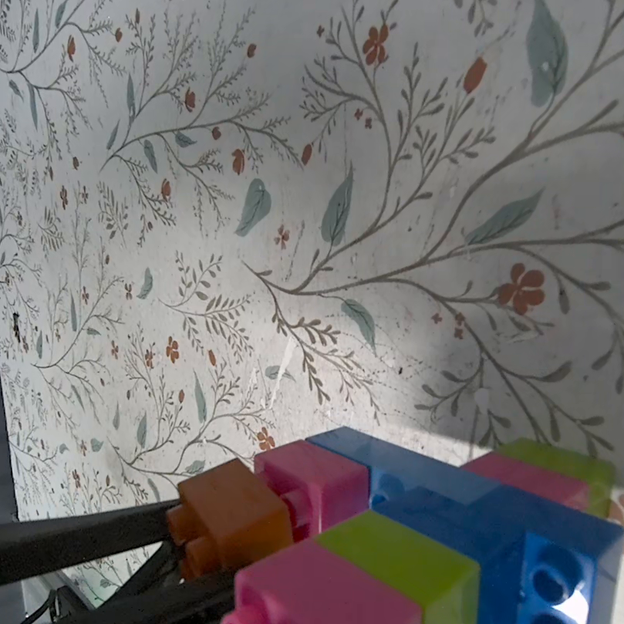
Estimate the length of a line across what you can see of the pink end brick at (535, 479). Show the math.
True size ≈ 3.3 cm
Opposite edges: (476, 458), (589, 499)
Size in the image = √((589 - 476)² + (499 - 458)²) = 120 px
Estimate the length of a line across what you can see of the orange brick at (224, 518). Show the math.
True size ≈ 3.1 cm
Opposite edges: (173, 539), (278, 496)
Size in the image = √((278 - 173)² + (539 - 496)²) = 113 px
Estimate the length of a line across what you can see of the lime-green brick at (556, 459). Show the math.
True size ≈ 3.1 cm
Opposite edges: (526, 439), (610, 494)
Size in the image = √((610 - 526)² + (494 - 439)²) = 100 px
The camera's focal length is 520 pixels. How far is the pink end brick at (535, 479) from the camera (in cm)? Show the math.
Distance from the camera = focal length × true size / size in the image = 520 × 3.3 / 120 = 14.3 cm
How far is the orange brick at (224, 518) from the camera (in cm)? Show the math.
Distance from the camera = focal length × true size / size in the image = 520 × 3.1 / 113 = 14.3 cm
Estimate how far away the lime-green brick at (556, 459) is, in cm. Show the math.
Distance from the camera = focal length × true size / size in the image = 520 × 3.1 / 100 = 16.1 cm
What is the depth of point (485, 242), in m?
0.180
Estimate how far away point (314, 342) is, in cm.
24.6
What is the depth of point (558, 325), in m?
0.167
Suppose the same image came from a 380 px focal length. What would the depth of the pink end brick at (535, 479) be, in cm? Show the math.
Distance from the camera = focal length × true size / size in the image = 380 × 3.3 / 120 = 10.4 cm
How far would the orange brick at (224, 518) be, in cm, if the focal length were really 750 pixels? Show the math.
Distance from the camera = focal length × true size / size in the image = 750 × 3.1 / 113 = 20.6 cm
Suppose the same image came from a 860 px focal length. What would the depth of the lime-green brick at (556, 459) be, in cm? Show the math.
Distance from the camera = focal length × true size / size in the image = 860 × 3.1 / 100 = 26.7 cm
